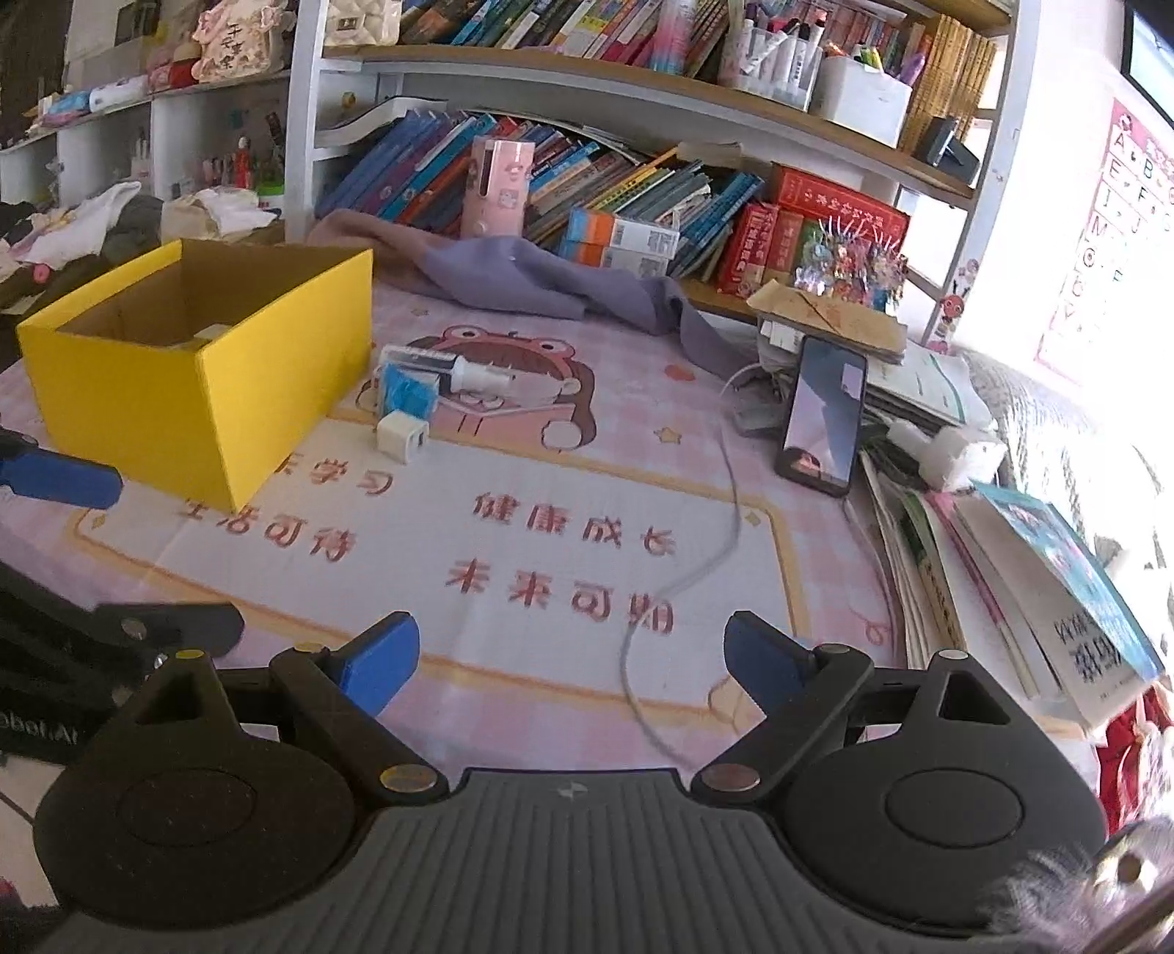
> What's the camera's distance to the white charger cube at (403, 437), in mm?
It's 364 millimetres away.
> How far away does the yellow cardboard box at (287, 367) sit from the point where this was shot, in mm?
I'd say 328 millimetres.
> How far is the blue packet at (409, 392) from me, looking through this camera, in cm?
Maybe 39.5 centimetres.
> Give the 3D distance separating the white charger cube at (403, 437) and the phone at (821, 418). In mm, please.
Estimated: 358 millimetres.
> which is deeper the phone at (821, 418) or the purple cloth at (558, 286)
My answer is the purple cloth.
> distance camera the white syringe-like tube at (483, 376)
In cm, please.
I'd say 45.1 centimetres.
